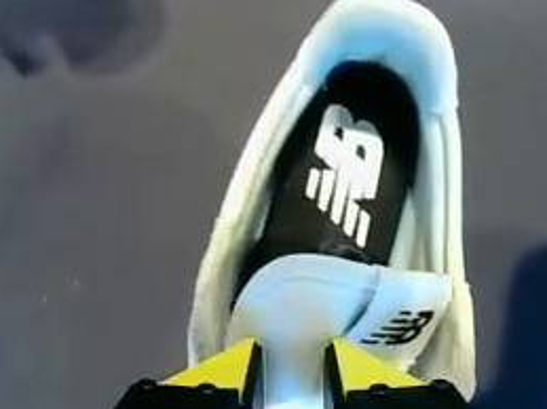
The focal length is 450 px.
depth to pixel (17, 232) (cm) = 23
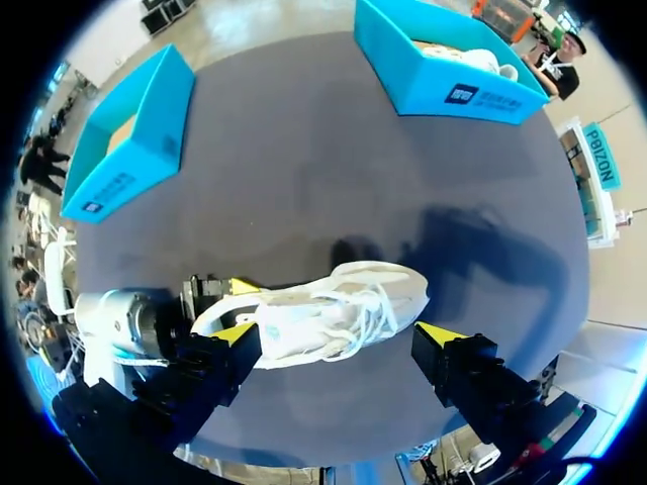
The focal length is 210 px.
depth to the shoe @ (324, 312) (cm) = 20
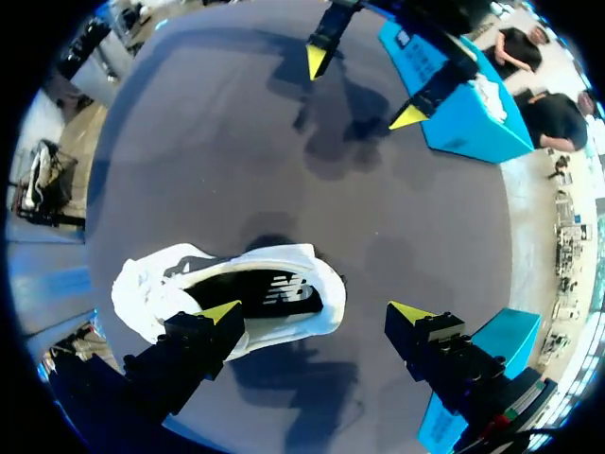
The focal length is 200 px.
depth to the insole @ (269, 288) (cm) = 20
